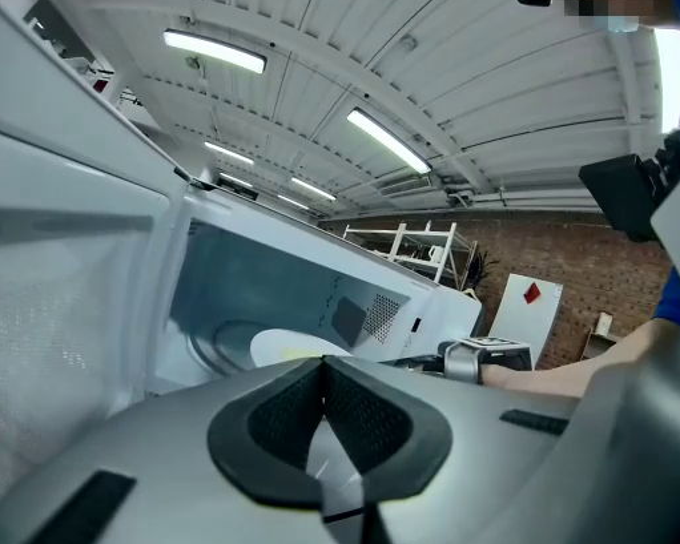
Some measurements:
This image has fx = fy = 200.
(1) What's the distance to pixel (x=426, y=365) from the camera position (inches)? Answer in a sentence.
Solution: I'd estimate 7.4 inches.
(2) Work out whether pixel (x=330, y=253) or pixel (x=458, y=375) is the more distant one. Answer in a sentence.
Solution: Pixel (x=330, y=253) is further.
(3) Who's farther from the camera here, pixel (x=180, y=301) or pixel (x=346, y=137)? Answer in a sentence.
Solution: Pixel (x=346, y=137) is further away.
(4) pixel (x=347, y=269) further than 6 inches from cam
Return a boolean.
Solution: true
(5) In this picture, how far from the camera is pixel (x=422, y=358) (inches)? Answer in a sentence.
Solution: Pixel (x=422, y=358) sits about 7.7 inches away.
(6) Between pixel (x=346, y=137) and pixel (x=422, y=358), what's the distance (inches)? Tell me briefly.
Solution: Estimated: 135.8 inches.
(7) Please compute the straight-line distance between pixel (x=426, y=365) and pixel (x=347, y=269). I need it in inches. Tell me briefly.
Solution: About 5.1 inches.
(8) how far between pixel (x=330, y=253) and pixel (x=180, y=301)
I need it in inches. Tell me briefly.
Solution: About 10.4 inches apart.
